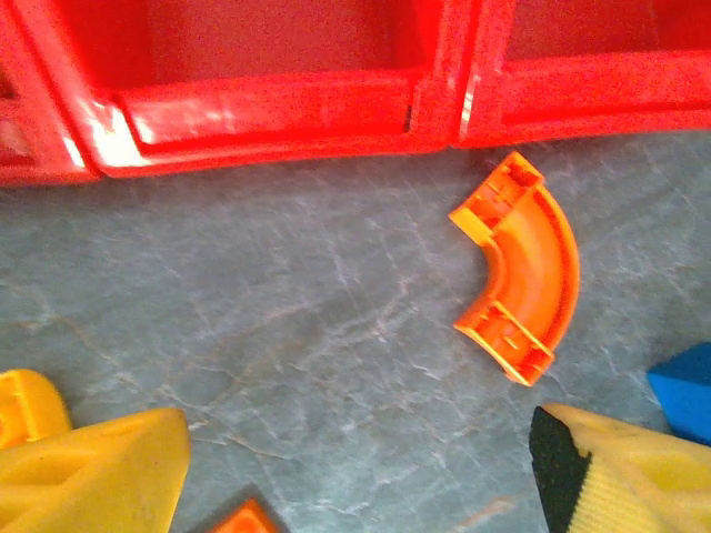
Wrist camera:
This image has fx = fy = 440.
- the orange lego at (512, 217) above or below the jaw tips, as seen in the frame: Above.
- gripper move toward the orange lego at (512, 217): Right by 61 mm, up by 15 mm and forward by 94 mm.
